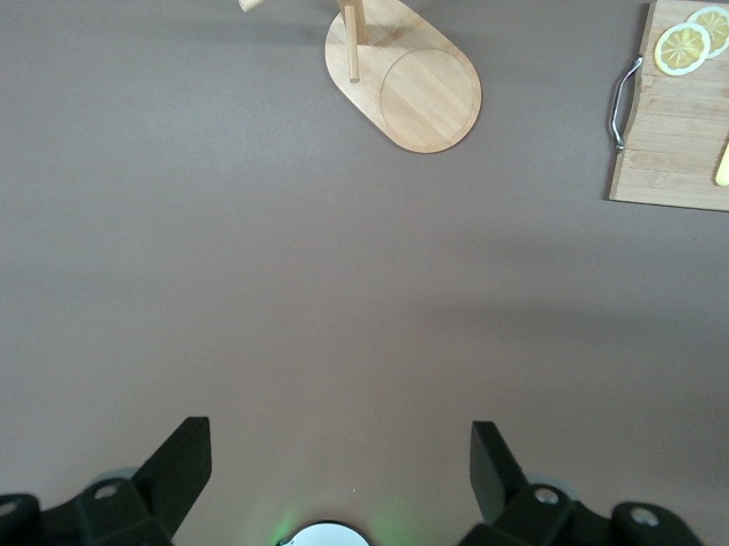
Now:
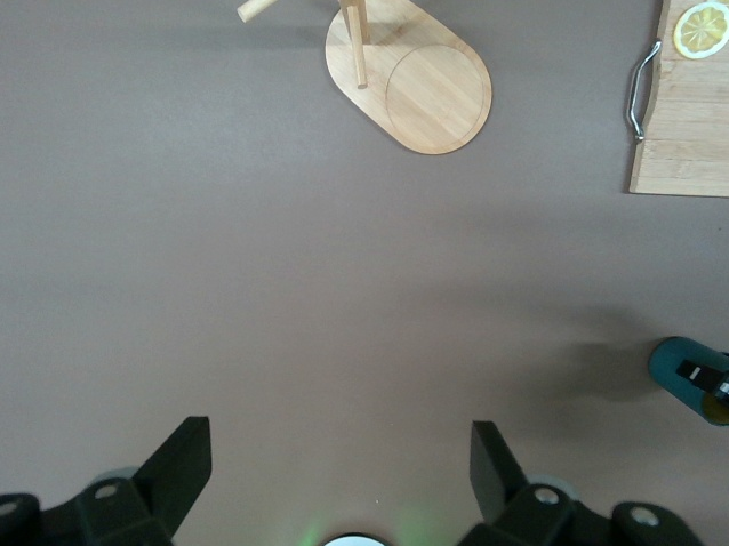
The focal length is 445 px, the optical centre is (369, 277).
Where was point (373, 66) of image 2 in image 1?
[369, 66]
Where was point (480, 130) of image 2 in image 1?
[469, 132]
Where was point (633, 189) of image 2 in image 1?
[613, 196]
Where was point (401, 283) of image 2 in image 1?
[387, 276]
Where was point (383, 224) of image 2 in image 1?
[372, 217]
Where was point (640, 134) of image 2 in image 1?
[621, 144]
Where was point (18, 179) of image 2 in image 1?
[24, 156]
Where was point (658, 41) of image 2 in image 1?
[640, 57]
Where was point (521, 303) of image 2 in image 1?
[502, 301]
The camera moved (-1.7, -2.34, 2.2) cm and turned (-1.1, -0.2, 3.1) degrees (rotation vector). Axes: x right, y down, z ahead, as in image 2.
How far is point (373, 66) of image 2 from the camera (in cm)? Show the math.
Match in image 1: (369, 66)
Lens distortion: small
Without the rotation = (369, 66) rotated by (1.1, 0.2, -3.1) degrees = (359, 56)
Shift in x = 359 - 373 = -14 px
Pixels from centre = 359 - 369 = -10 px
Depth = (focal length × move right - pixels from centre × move ahead) / shift = (445 × (-1.7) - (-10) × 2.2) / (-14) = (-756.5 - (-22)) / (-14) = -734.5 / (-14) = 52.5 cm
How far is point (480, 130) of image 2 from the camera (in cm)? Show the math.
Match in image 1: (469, 132)
Lens distortion: small
Without the rotation = (469, 132) rotated by (1.1, 0.2, -3.1) degrees = (463, 117)
Shift in x = 463 - 480 = -17 px
Pixels from centre = 463 - 369 = 94 px
Depth = (focal length × move right - pixels from centre × move ahead) / shift = (445 × (-1.7) - 94 × 2.2) / (-17) = (-756.5 - 206.8) / (-17) = -963.3 / (-17) = 56.7 cm
